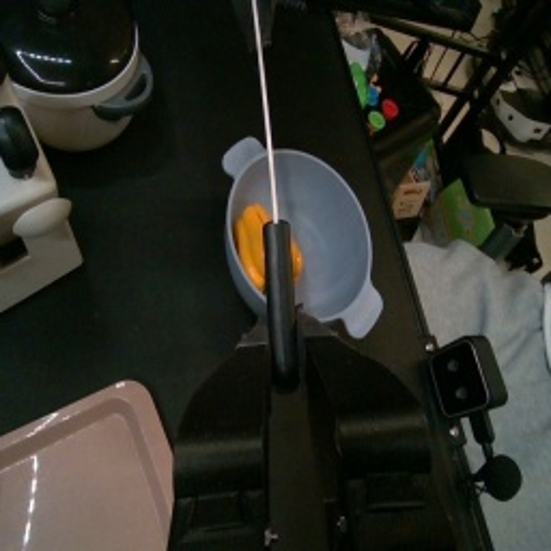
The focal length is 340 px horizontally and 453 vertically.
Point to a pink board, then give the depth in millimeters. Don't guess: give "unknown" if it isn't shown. (89, 463), 208 millimetres
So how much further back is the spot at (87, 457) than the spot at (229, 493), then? Roughly 138 millimetres.
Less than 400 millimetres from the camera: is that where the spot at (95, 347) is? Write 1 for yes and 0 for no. 1
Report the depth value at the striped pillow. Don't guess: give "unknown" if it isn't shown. unknown
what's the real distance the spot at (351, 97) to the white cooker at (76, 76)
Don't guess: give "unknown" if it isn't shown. Roughly 290 millimetres.
